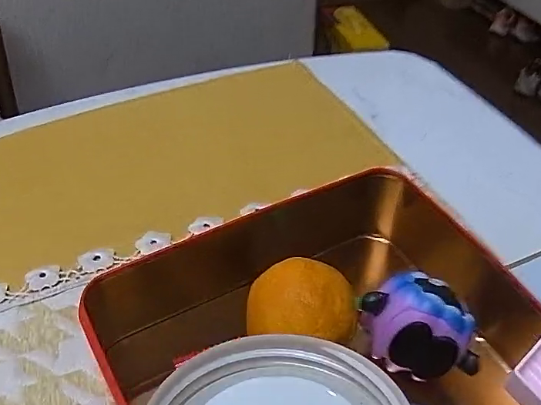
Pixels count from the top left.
### Check whether the width of the purple-and-blue sheep toy at column 421, row 328 is under 2 cm. Reply YES or NO.
NO.

### Work out how far the purple-and-blue sheep toy at column 421, row 328 is from the camera's viewpoint. Use centimeters.
24.4 cm.

